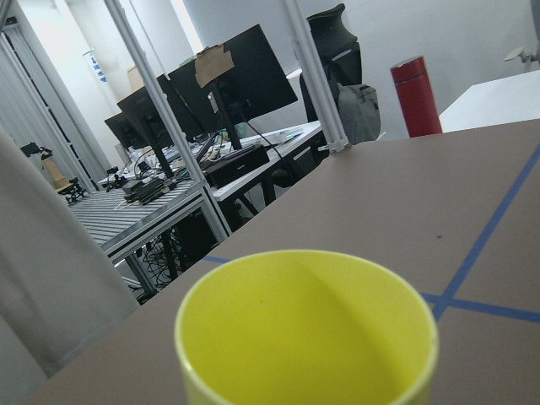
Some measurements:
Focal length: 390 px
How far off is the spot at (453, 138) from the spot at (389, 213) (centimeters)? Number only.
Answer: 21.3
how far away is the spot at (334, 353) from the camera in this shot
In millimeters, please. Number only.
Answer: 152
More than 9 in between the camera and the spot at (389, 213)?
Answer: Yes.
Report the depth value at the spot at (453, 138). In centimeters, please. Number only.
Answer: 60.8
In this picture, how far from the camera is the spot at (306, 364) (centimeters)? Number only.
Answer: 15.3
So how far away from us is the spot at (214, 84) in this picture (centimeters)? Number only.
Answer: 141.3
